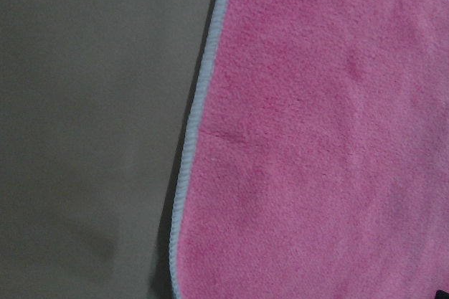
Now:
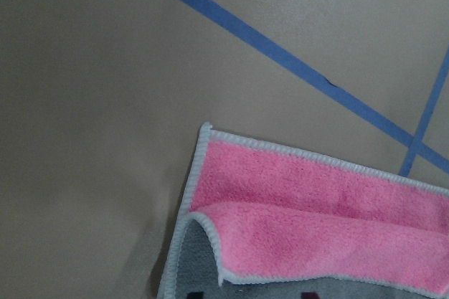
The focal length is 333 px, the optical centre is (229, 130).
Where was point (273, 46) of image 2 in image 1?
out of view
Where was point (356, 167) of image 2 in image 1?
out of view
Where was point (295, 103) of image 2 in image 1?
out of view
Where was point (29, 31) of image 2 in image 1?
out of view
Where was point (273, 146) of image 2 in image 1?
out of view
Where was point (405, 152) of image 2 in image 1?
out of view
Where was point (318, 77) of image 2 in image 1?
out of view
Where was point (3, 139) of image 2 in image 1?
out of view
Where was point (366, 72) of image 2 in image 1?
out of view
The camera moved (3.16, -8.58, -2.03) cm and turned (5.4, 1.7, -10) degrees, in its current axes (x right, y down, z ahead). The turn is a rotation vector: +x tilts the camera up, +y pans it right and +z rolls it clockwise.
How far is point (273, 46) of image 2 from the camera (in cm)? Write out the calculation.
In image 1: out of view, so can't triangulate
Depth ≈ 21.1 cm
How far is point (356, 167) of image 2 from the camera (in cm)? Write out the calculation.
In image 1: out of view, so can't triangulate
Depth ≈ 24.2 cm
